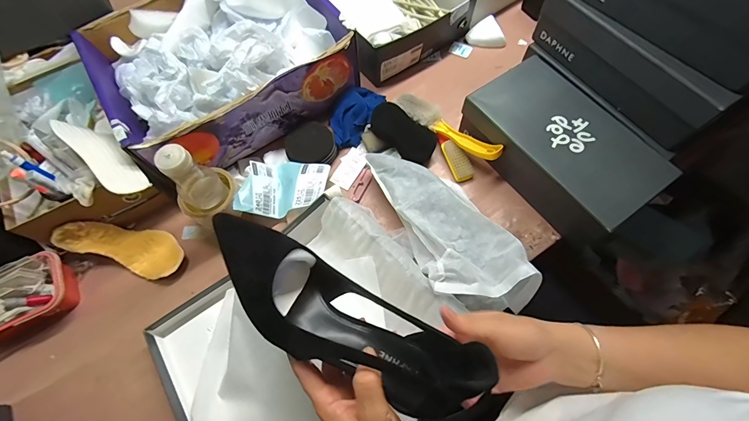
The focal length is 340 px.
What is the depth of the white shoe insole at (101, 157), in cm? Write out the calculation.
Endpoints: (50, 121), (152, 185)
Actual size ~ 18.1 cm
Apparent size = sqrt((152 - 50)**2 + (185 - 121)**2) = 120 px
Depth = focal length * actual size / apparent size = 340 * 18.1 / 120 = 51.3 cm
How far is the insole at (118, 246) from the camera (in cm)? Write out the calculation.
Endpoints: (50, 241), (184, 258)
Actual size ~ 22.2 cm
Apparent size = sqrt((184 - 50)**2 + (258 - 241)**2) = 135 px
Depth = focal length * actual size / apparent size = 340 * 22.2 / 135 = 55.9 cm
